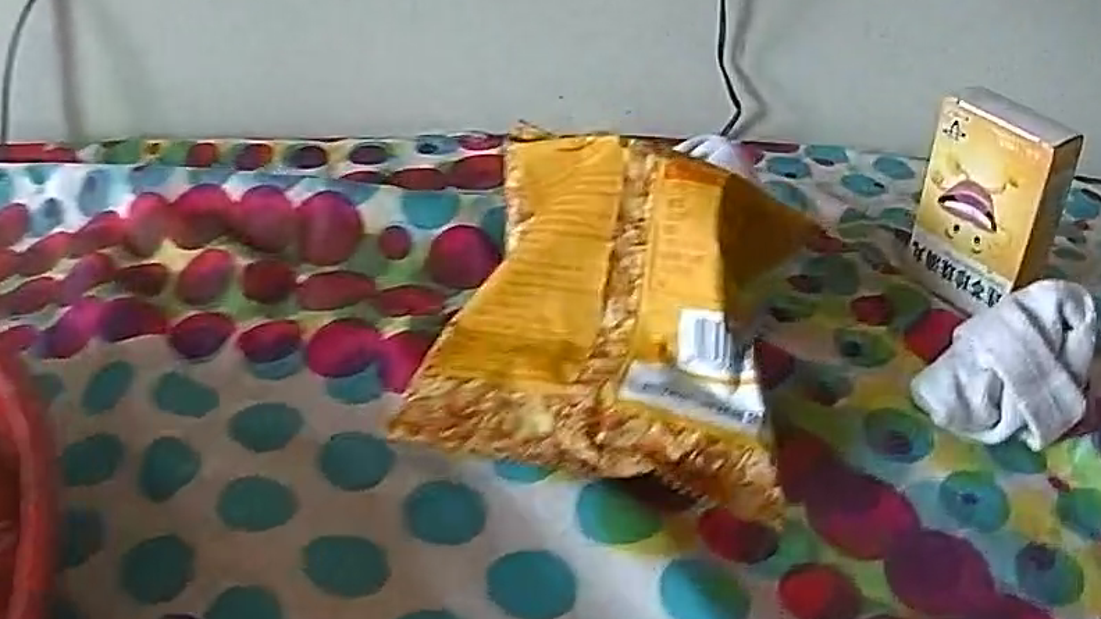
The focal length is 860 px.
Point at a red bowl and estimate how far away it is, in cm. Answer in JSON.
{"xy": [18, 440], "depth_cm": 20.0}
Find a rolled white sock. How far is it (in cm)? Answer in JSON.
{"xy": [1008, 358], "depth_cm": 24.8}
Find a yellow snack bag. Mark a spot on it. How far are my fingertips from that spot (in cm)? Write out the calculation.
Where the fingertips would meet: pixel (560, 593), depth ≈ 13.1 cm
Yellow snack bag: pixel (605, 316), depth ≈ 26.1 cm
Ahead = object depth − fingertip depth = 26.1 − 13.1 = 13.0 cm
Right of the fingertips ≈ 1.3 cm
Down from the fingertips ≈ -5.1 cm
Straight-line distance = √(ahead² + right² + down²) = √(13.0² + 1.3² + (-5.1)²) = 14.0 cm
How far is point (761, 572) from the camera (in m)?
0.224
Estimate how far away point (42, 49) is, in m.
0.396
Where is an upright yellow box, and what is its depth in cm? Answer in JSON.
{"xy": [993, 210], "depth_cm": 28.8}
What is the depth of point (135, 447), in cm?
25.1
